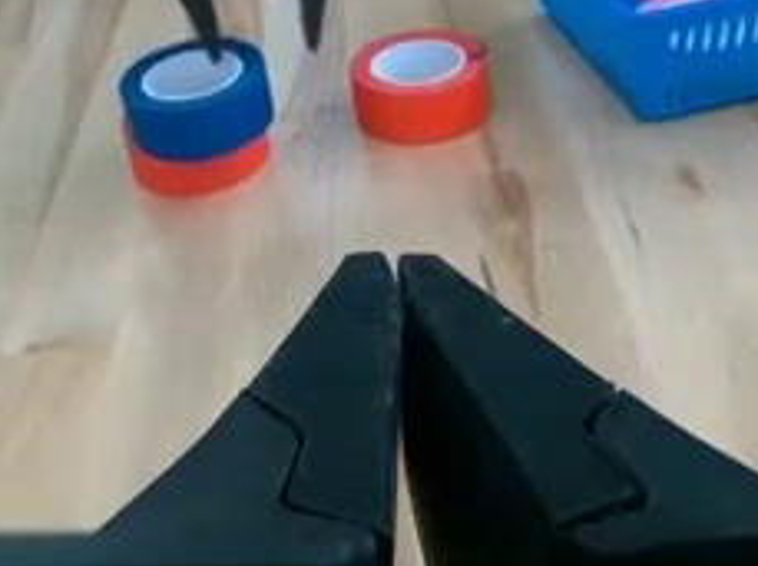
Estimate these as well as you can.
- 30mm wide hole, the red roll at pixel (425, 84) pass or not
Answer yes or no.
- no
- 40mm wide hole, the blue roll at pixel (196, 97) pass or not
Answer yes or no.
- no
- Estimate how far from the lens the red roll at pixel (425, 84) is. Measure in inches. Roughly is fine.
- 18in
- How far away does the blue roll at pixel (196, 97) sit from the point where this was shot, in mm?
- 429mm
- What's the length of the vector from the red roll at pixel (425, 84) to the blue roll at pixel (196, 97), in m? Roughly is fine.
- 0.10m
